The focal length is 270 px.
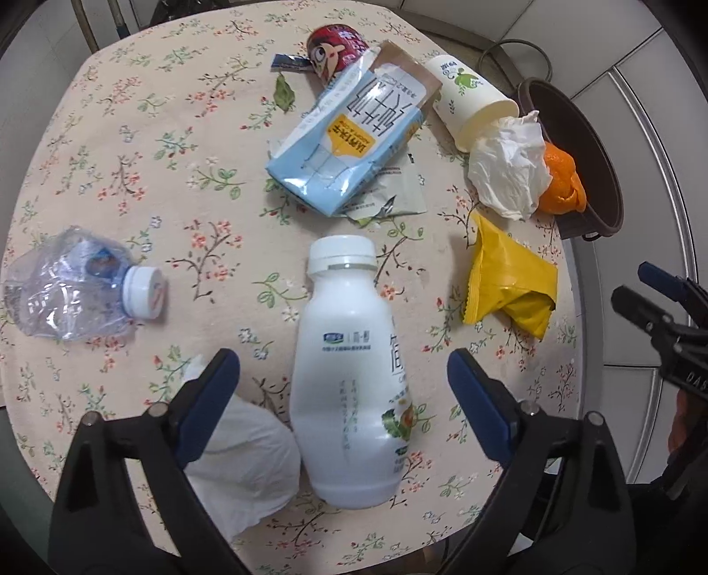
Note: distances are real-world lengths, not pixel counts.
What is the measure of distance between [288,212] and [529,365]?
0.243 meters

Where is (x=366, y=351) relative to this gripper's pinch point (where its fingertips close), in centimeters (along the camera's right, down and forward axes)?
(1.2, 0.2, 0.1)

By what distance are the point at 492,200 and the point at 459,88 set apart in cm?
9.6

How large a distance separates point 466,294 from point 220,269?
0.177 meters

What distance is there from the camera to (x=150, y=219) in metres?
0.157

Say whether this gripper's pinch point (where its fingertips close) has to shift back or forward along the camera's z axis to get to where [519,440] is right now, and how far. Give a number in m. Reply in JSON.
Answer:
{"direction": "back", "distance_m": 0.076}

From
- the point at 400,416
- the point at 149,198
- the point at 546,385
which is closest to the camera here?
the point at 400,416

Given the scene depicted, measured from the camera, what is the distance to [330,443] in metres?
0.128

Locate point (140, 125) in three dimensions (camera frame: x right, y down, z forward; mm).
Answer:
(-177, -134, 160)

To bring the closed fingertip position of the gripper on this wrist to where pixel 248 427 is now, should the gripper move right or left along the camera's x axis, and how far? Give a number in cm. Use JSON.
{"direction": "left", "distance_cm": 4.6}

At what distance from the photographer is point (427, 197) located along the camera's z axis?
198 millimetres

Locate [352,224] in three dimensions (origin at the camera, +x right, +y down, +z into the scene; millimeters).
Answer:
(6, -37, 184)

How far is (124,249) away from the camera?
0.472ft

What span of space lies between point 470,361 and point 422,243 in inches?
4.51

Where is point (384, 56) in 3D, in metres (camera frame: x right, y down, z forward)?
(0.026, -0.139, 0.127)

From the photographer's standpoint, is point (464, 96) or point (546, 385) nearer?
point (464, 96)

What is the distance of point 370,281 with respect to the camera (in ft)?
0.475

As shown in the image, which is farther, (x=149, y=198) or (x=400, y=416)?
(x=149, y=198)

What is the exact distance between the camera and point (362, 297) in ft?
0.450

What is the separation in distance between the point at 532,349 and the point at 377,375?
0.172 m

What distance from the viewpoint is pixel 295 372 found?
145 mm

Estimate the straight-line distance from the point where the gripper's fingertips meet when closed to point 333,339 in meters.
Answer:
0.006

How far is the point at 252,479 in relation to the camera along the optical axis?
0.105m

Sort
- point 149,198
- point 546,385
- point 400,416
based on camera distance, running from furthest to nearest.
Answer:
point 546,385 → point 149,198 → point 400,416

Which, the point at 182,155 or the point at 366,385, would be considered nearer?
the point at 366,385

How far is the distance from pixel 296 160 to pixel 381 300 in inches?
3.59

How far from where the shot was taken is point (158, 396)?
0.467ft
